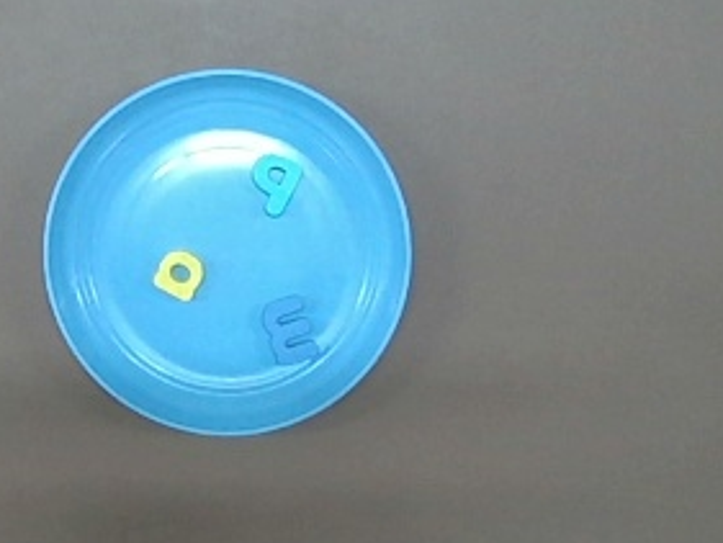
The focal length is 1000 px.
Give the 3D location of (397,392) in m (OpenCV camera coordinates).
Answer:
(0.019, 0.070, 0.581)

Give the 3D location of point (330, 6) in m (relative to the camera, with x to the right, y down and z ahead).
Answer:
(-0.018, -0.145, 0.554)

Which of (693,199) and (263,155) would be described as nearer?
(263,155)

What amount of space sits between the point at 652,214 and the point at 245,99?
23.8 cm

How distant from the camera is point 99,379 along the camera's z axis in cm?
53.4

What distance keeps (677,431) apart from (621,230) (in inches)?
4.83

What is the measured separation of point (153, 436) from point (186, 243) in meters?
0.114

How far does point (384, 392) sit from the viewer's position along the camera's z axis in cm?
58.0

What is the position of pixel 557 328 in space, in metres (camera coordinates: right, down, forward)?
(0.109, 0.033, 0.590)

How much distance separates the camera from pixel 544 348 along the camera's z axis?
590 millimetres

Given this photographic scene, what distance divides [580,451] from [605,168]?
163 mm

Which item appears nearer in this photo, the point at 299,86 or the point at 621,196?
the point at 299,86

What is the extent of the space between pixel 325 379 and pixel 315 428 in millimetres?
35

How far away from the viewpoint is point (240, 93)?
54.0 centimetres

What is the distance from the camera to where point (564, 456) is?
59.8 centimetres

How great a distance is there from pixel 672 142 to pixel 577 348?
0.126 m

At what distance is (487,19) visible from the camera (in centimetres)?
56.7

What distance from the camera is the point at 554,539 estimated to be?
603 millimetres

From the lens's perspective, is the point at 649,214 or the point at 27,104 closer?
the point at 27,104

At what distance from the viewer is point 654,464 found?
60.6 centimetres

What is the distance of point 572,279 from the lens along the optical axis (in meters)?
0.588
